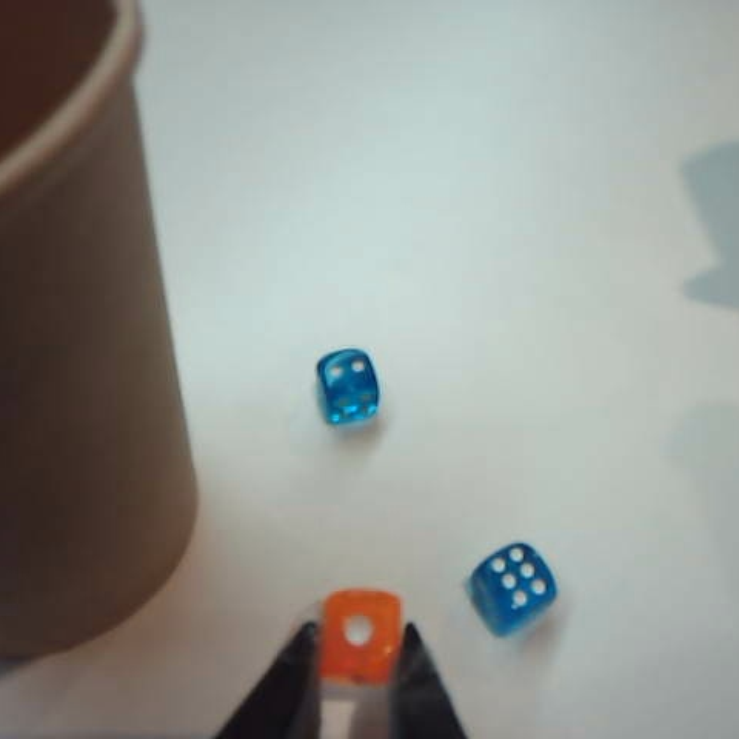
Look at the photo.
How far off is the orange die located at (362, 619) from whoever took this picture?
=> 10.2cm
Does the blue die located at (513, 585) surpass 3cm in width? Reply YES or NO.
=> NO
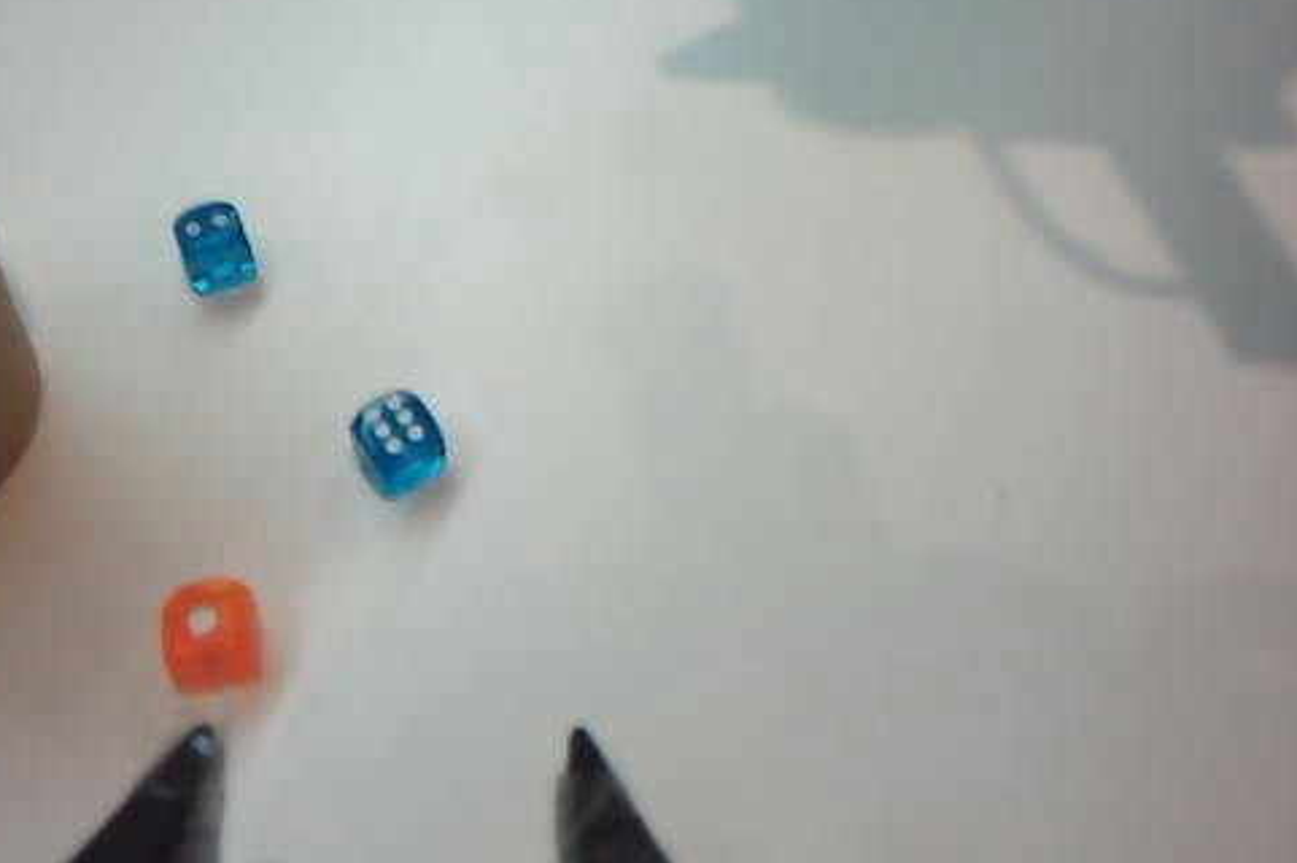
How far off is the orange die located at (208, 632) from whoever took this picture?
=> 16.7cm
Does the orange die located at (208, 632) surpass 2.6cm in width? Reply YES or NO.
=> NO
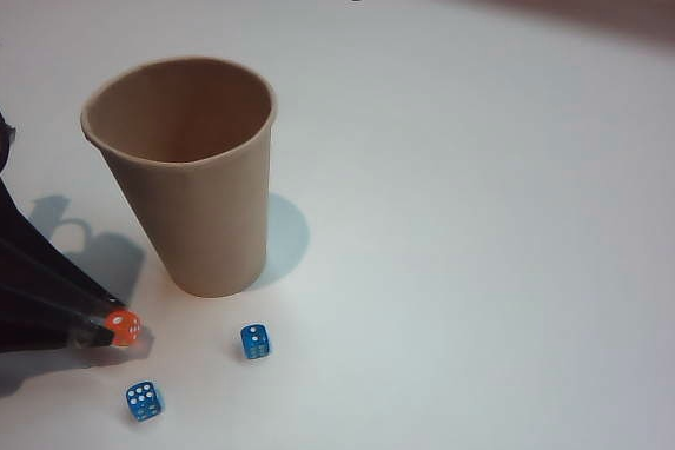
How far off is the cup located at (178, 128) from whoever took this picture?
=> 25.6cm
